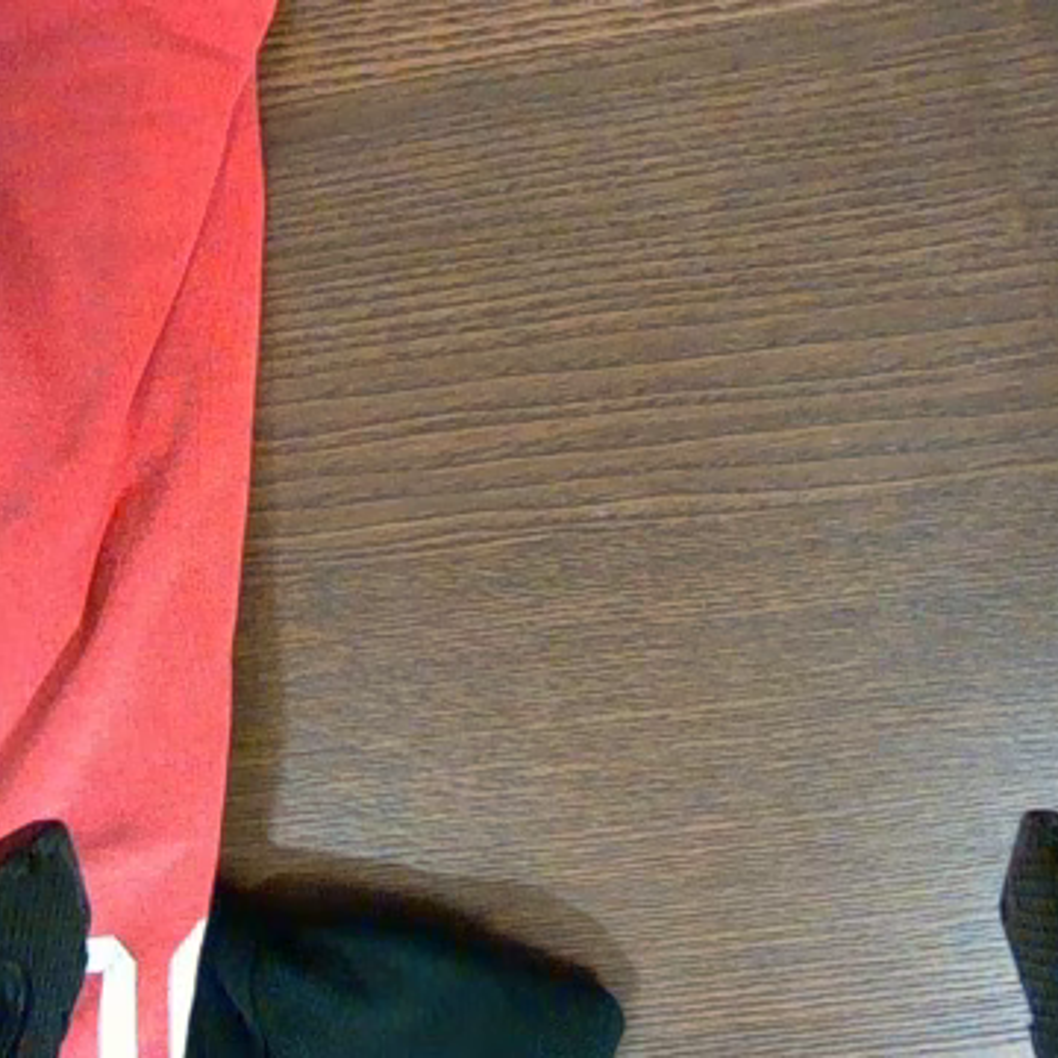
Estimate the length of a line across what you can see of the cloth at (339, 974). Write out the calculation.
True size ≈ 9.3 cm
Edges: (201, 974), (589, 974)
Size in pixels = 589 - 201 = 388 px
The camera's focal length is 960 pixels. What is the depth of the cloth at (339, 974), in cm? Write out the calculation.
Distance from the camera = focal length * true size / size in pixels = 960 * 9.3 / 388 = 23.0 cm
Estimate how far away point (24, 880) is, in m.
0.085
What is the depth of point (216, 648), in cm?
21.4
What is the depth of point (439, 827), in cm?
23.2
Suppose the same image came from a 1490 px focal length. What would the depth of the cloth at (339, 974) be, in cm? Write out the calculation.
Distance from the camera = focal length * true size / size in pixels = 1490 * 9.3 / 388 = 35.7 cm
